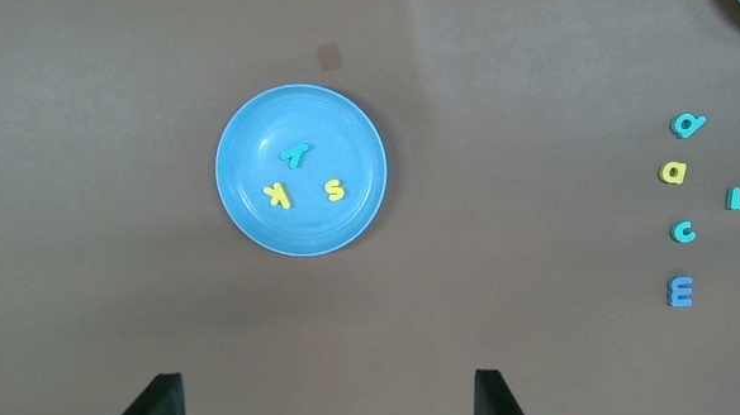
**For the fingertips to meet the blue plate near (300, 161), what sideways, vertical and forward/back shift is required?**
0.063m to the left / 0.065m up / 0.424m forward

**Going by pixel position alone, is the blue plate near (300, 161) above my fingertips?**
yes

